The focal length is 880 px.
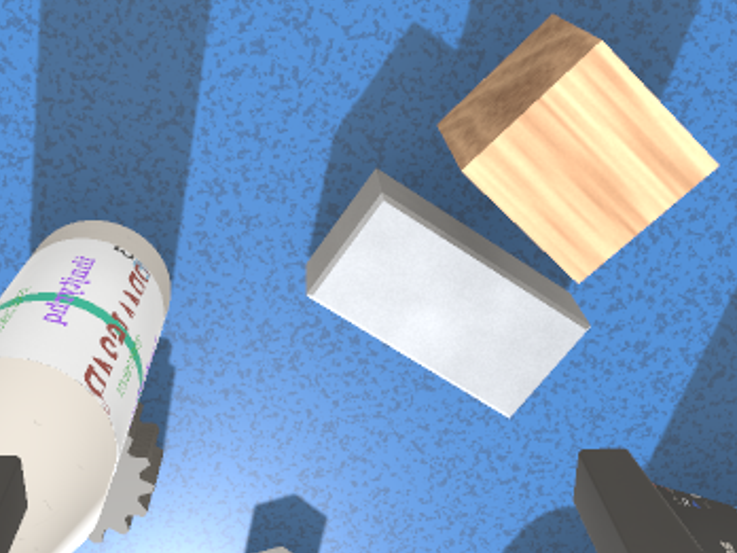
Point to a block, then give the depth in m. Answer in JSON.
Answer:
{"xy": [443, 295], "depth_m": 0.254}

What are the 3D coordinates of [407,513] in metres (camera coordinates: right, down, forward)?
(0.013, 0.083, 0.317)

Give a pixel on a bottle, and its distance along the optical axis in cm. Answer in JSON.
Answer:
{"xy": [41, 409], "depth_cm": 17.6}

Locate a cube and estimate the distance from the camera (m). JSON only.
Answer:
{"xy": [572, 147], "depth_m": 0.218}

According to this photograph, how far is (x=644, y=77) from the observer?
257 mm

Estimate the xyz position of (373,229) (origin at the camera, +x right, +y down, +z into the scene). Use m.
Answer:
(0.001, -0.013, 0.244)

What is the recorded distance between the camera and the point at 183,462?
303 mm

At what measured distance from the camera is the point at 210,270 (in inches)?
10.76

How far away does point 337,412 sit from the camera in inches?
11.72

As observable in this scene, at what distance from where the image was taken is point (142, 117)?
0.251 m

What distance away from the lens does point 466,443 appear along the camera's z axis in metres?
0.306

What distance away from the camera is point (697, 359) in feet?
0.974

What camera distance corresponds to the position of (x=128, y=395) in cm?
21.1
